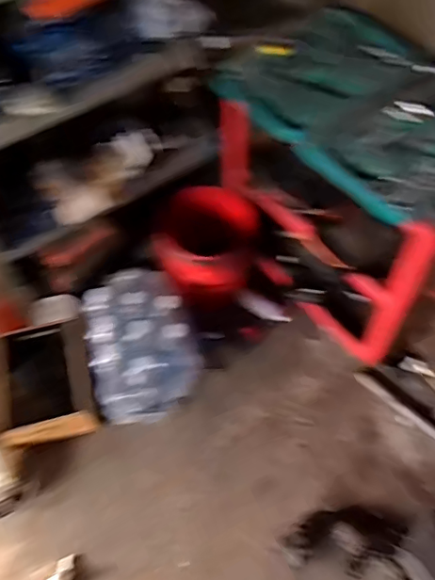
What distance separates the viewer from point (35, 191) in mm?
1448

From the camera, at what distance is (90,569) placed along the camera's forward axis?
4.396 ft

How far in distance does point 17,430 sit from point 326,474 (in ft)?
2.767

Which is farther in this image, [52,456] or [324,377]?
[324,377]

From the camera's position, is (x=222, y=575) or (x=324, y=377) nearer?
(x=222, y=575)

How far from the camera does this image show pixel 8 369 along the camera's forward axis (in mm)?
1452

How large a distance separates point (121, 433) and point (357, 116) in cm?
101.2

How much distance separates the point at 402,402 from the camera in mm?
1533

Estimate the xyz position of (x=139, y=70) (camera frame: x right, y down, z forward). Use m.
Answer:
(-0.199, -0.563, 1.358)

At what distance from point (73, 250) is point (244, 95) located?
2.097ft

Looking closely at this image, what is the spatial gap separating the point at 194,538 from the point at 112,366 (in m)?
0.496

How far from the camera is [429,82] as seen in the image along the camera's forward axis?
124.1cm

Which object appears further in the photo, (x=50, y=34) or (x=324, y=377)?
(x=324, y=377)

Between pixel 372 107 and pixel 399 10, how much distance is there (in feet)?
1.540

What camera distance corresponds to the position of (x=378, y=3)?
1.472 meters

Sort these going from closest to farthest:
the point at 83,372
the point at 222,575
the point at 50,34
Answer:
the point at 50,34 → the point at 222,575 → the point at 83,372

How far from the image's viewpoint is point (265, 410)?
60.23 inches

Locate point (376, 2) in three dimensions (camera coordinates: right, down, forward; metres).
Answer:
(0.439, -0.796, 1.474)

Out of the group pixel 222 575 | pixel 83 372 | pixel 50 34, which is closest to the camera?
pixel 50 34

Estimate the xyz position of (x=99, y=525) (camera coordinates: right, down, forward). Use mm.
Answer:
(-310, 619, 1386)

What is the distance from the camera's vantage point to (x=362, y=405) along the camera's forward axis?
155.4 centimetres

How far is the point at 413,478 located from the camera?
139.4 cm

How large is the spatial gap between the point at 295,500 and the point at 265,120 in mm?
984
